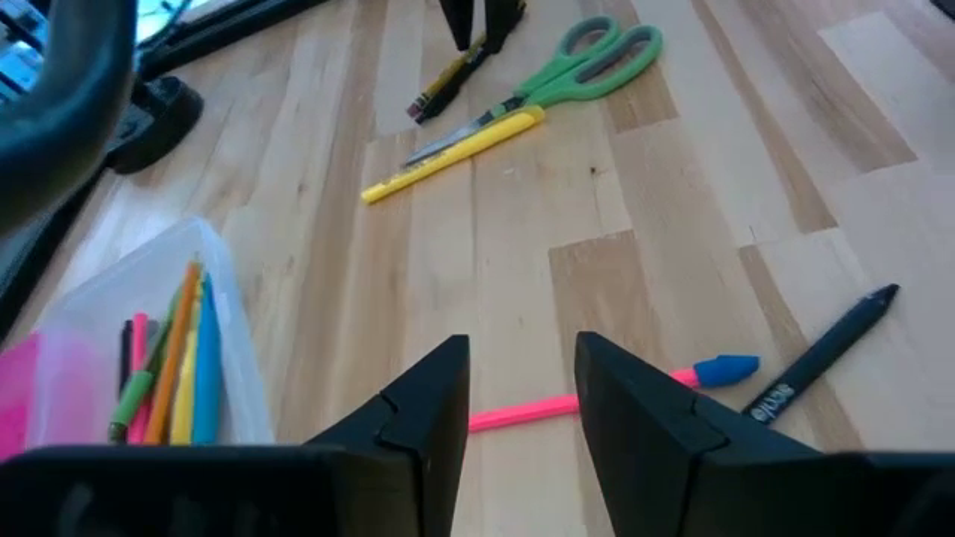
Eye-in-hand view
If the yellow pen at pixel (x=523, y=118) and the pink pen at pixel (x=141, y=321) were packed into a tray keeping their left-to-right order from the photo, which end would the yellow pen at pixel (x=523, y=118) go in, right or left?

Right

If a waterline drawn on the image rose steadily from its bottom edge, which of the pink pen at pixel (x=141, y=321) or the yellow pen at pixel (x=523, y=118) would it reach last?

The yellow pen

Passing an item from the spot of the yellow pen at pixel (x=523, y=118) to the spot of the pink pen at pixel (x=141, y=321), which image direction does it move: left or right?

Left

